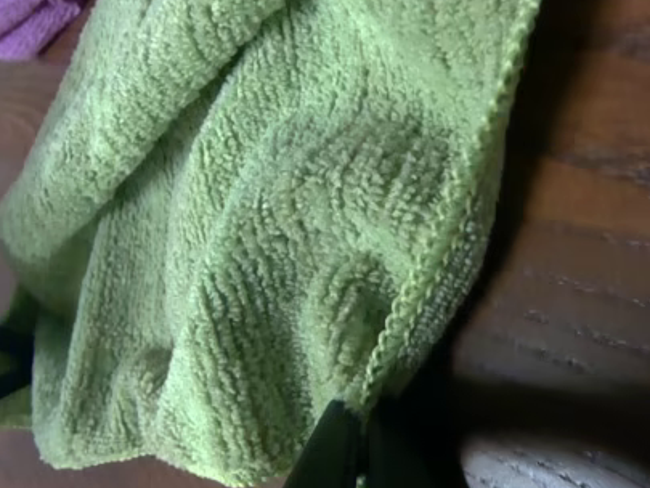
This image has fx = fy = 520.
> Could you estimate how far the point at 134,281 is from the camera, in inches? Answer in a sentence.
The point at 134,281 appears at a camera distance of 7.2 inches.
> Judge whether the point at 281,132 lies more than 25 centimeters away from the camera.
no
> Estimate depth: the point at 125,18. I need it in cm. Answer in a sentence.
From the viewpoint of this photo, the point at 125,18 is 15.3 centimeters away.
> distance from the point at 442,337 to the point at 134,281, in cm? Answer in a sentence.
The distance of the point at 442,337 from the point at 134,281 is about 12.7 centimeters.
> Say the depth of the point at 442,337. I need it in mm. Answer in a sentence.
The point at 442,337 has a depth from the camera of 90 millimeters.
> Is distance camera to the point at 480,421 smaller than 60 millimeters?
no
